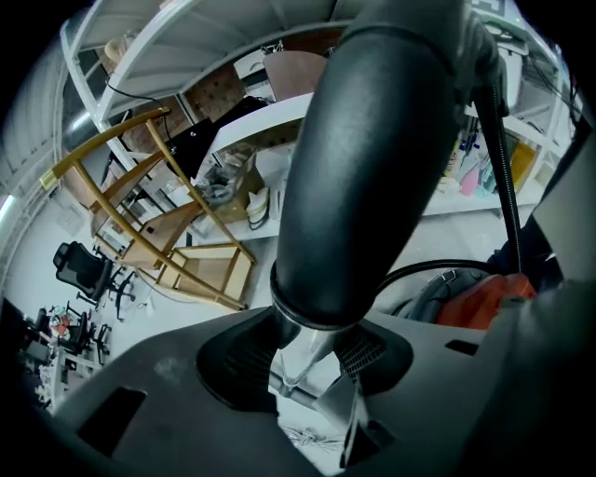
Estimate the camera's range to the surface at (199, 257). Answer in a sentence.
=> Relative to the camera, the surface at (199, 257) sits at a depth of 85.9 cm.
What's the distance from my viewpoint to the surface at (314, 271)? Answer in a sentence.
=> From the look of it, the surface at (314, 271) is 5.0 cm from the camera.
Give me the range from the camera to the surface at (258, 256). Answer in a sentence.
=> Measured from the camera, the surface at (258, 256) is 78.8 cm away.
i need the depth for the surface at (399, 302)
Answer in a sentence.
=> From where the picture was taken, the surface at (399, 302) is about 47.1 cm away.
